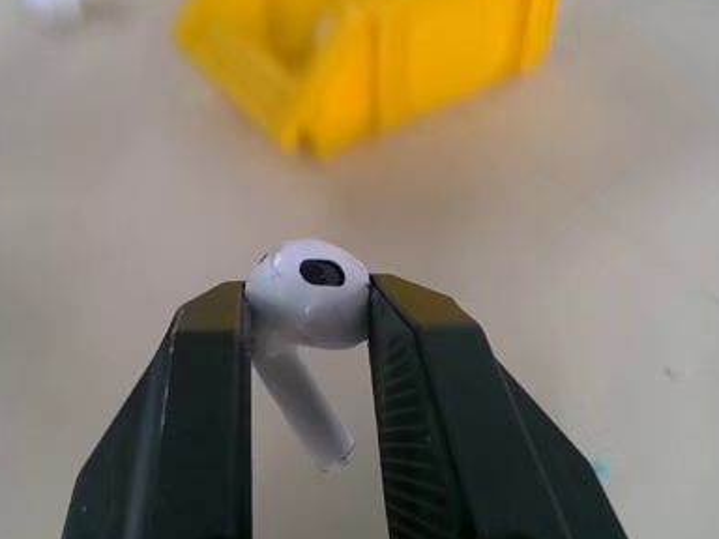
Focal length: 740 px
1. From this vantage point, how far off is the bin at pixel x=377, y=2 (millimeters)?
309
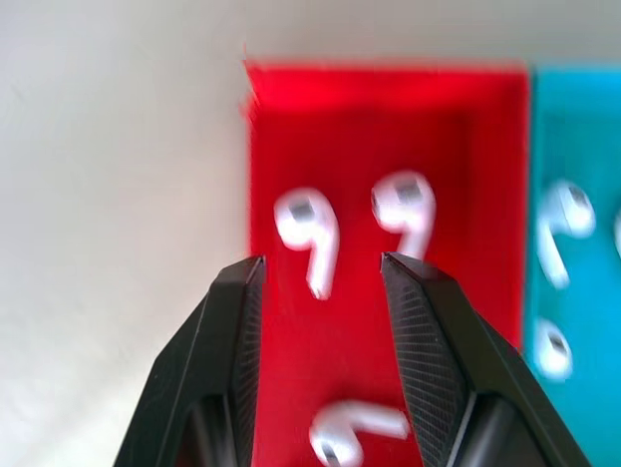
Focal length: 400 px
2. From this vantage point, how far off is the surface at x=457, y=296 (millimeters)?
73
